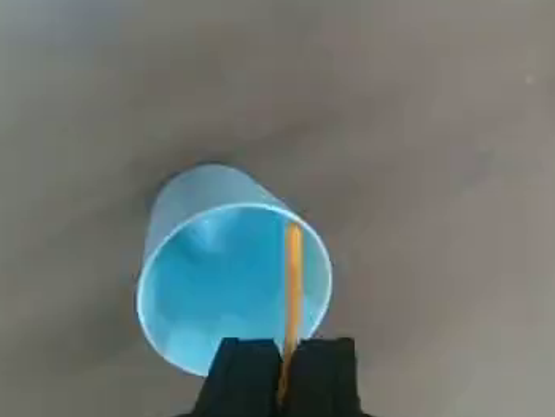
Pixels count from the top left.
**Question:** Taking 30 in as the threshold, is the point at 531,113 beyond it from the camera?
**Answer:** no

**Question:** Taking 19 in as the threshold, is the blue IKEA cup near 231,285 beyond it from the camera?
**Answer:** no

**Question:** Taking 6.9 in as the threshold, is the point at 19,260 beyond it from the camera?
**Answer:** yes

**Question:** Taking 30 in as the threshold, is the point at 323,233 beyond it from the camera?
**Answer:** no

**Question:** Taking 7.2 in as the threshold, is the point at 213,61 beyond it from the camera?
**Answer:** yes

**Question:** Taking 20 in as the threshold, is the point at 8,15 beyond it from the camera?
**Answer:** no

